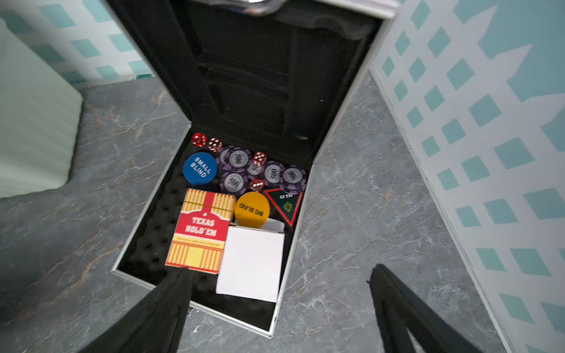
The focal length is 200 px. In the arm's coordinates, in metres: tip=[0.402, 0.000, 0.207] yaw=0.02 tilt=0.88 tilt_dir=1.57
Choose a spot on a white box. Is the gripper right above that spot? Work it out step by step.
White box: pixel (252, 263)
Spot straight below the gripper: (275, 272)
Error right in the image ≈ -0.028 m
Error up in the image ≈ 0.010 m
Image right, in the arm's axes = (cos(yaw), sin(yaw)) = (cos(0.02), sin(0.02)) = (1.000, 0.020)
Image up, in the arm's axes = (-sin(yaw), cos(yaw)) = (-0.020, 1.000)
Move = error right × image right + error up × image up = -0.028 × (1.000, 0.020) + 0.010 × (-0.020, 1.000) = (-0.028, 0.009) m
Target = tip + move = (0.402, 0.000) + (-0.028, 0.009) = (0.374, 0.009) m
Distance to move = √((-0.028)² + 0.009²) = 0.029 m
Lined up (within 0.02 m)? 0.029 ≥ 0.02, so no
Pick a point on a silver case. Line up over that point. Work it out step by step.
Silver case: pixel (229, 318)
Spot straight below the gripper: (275, 272)
Error right in the image ≈ -0.053 m
Error up in the image ≈ -0.046 m
Image right, in the arm's axes = (cos(yaw), sin(yaw)) = (cos(0.02), sin(0.02)) = (1.000, 0.020)
Image up, in the arm's axes = (-sin(yaw), cos(yaw)) = (-0.020, 1.000)
Move = error right × image right + error up × image up = -0.053 × (1.000, 0.020) + (-0.046) × (-0.020, 1.000) = (-0.052, -0.047) m
Target = tip + move = (0.402, 0.000) + (-0.052, -0.047) = (0.350, -0.047) m
Distance to move = √((-0.052)² + (-0.047)²) = 0.070 m
Lined up before the move (within 0.02 m)? 0.070 ≥ 0.02, so no
